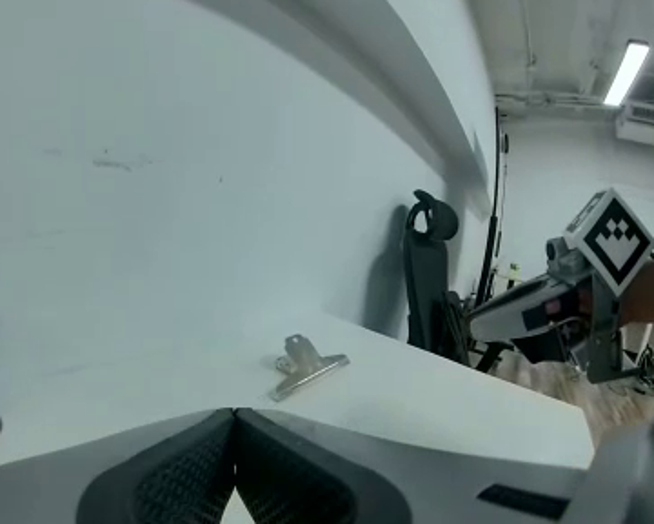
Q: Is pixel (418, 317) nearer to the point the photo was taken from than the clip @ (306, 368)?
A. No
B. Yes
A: A.
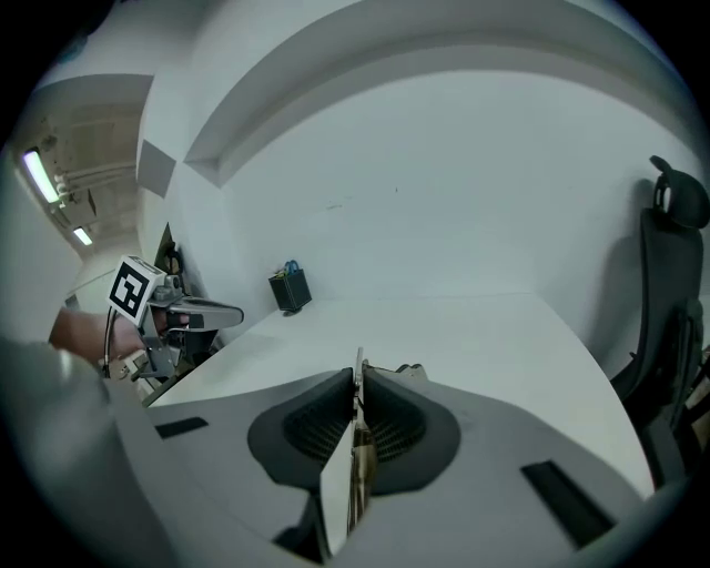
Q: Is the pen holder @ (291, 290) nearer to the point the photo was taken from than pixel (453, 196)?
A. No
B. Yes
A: A.
